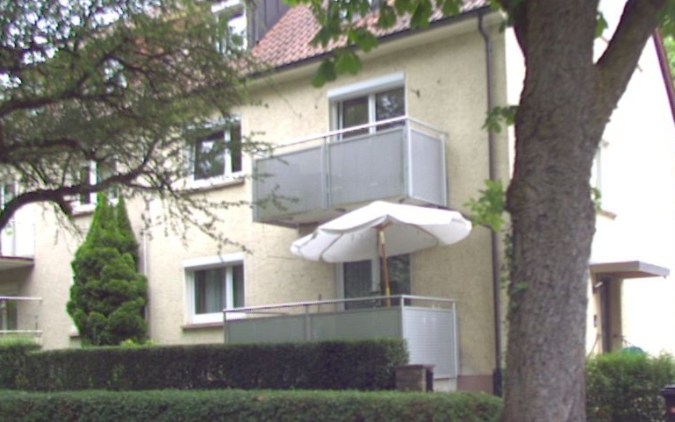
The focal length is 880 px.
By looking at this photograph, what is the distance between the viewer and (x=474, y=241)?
15.1 meters

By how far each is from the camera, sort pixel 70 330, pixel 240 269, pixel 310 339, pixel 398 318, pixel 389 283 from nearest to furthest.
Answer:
pixel 398 318 < pixel 310 339 < pixel 389 283 < pixel 240 269 < pixel 70 330

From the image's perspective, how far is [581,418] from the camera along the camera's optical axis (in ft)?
21.1

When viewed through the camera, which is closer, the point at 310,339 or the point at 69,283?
the point at 310,339

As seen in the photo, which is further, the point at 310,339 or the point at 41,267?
the point at 41,267

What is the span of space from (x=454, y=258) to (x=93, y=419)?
730 centimetres

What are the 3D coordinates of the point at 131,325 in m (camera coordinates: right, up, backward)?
(-4.51, -2.46, -19.12)

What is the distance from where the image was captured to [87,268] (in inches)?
765

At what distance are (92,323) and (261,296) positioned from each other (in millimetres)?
4046

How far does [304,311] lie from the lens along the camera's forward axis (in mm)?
17156

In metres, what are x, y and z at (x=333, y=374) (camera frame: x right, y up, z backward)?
(-0.07, -2.34, -12.77)

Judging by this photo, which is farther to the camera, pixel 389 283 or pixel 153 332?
pixel 153 332

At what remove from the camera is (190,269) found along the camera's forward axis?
63.2ft

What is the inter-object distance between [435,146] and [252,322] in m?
4.37

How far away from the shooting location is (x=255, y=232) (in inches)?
715

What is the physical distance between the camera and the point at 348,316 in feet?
46.5

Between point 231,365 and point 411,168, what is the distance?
430cm

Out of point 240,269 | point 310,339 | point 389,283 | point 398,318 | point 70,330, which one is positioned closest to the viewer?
point 398,318

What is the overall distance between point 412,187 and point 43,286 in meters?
12.0

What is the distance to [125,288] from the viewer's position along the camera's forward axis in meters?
19.2

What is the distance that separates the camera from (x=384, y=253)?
46.7 ft

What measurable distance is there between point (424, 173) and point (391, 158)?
2.02ft

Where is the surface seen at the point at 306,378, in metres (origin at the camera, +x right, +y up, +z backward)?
(-0.49, -2.60, -13.82)
